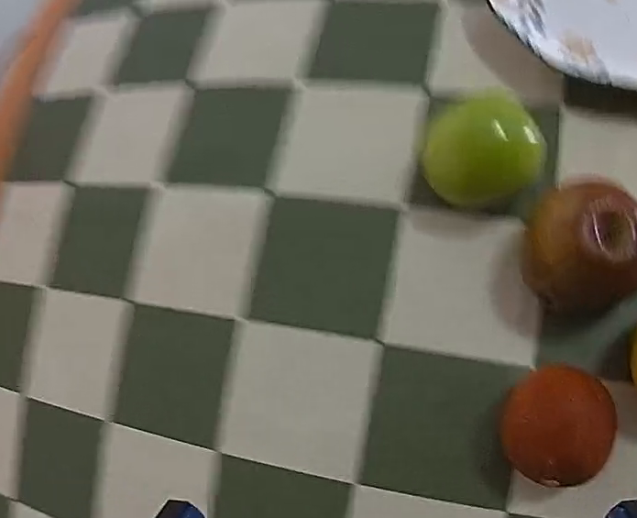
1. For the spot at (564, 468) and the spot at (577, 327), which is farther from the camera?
the spot at (577, 327)
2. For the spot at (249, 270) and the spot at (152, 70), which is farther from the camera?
the spot at (152, 70)
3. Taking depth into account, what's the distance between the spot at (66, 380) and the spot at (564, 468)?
290 millimeters
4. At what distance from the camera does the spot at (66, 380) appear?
326 millimeters
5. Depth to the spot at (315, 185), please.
310 millimeters
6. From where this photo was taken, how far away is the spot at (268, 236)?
310 millimeters
